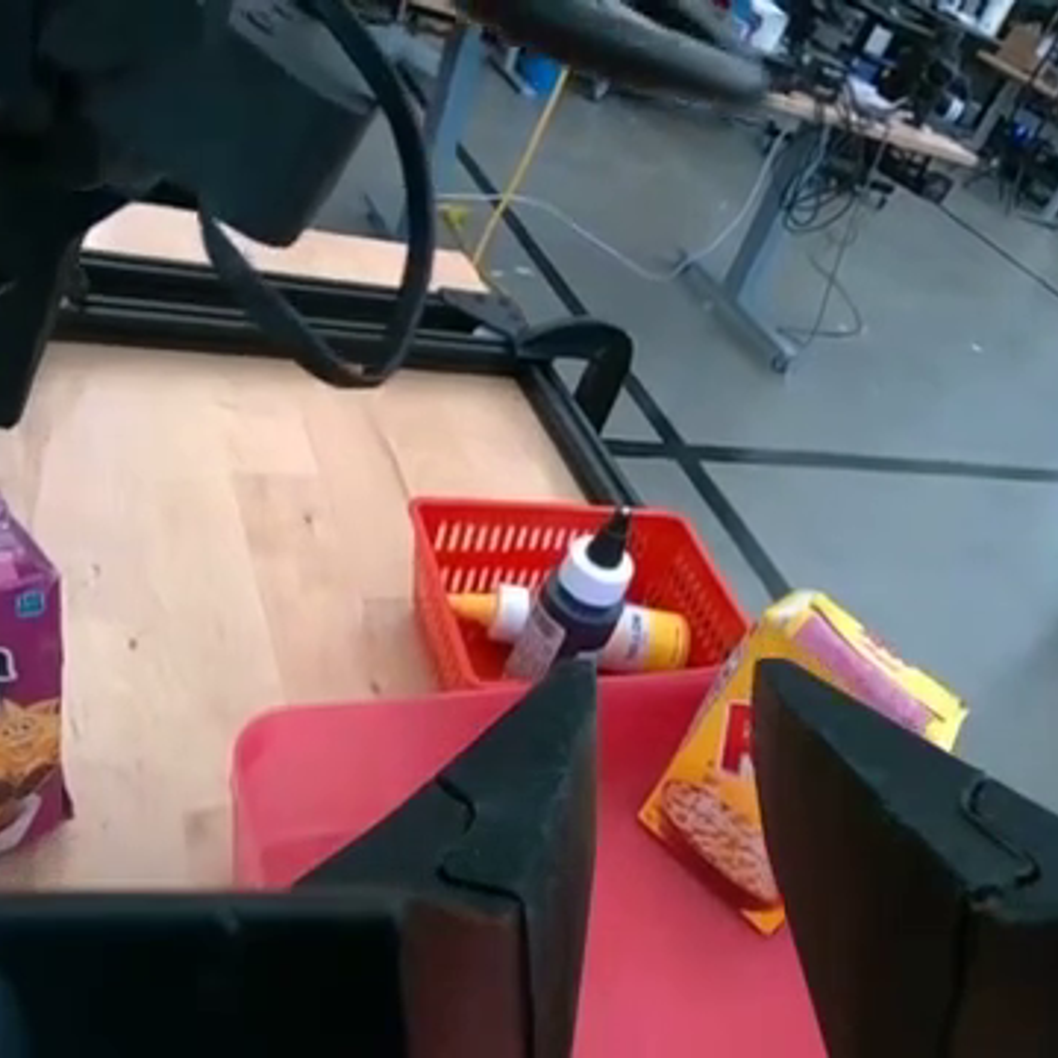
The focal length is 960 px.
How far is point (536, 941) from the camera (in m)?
0.061
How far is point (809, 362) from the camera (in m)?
3.060
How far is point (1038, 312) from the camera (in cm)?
441.1
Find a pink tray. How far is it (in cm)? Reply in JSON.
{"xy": [695, 988], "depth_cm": 36.2}
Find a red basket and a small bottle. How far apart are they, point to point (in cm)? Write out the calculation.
Red basket: pixel (492, 542), depth ≈ 45.9 cm
Small bottle: pixel (577, 612), depth ≈ 38.2 cm
Difference across the image ≈ 4.9 cm
Depth difference = 45.9 - 38.2 = 7.7 cm
Distance = √(difference across the image² + depth difference²) = √(4.9² + 7.7²) = 9.1 cm
